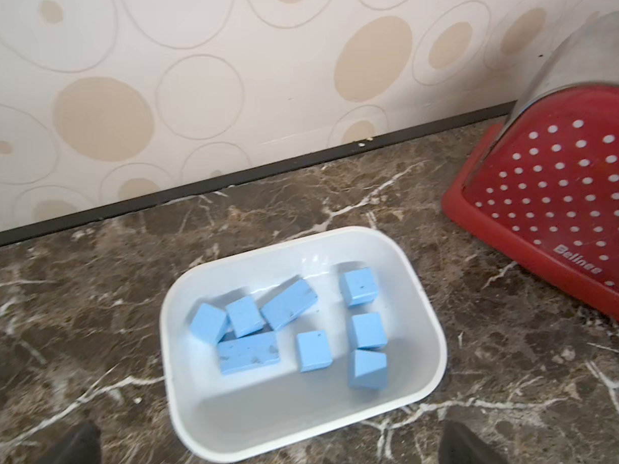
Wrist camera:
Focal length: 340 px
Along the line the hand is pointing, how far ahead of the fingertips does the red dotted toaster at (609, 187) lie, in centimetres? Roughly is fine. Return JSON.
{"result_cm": 22}
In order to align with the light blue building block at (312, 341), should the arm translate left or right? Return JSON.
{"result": "right"}
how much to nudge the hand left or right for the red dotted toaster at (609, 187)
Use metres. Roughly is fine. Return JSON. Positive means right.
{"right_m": 0.29}
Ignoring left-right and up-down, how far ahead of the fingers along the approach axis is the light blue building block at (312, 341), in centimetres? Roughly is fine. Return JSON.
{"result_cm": 20}
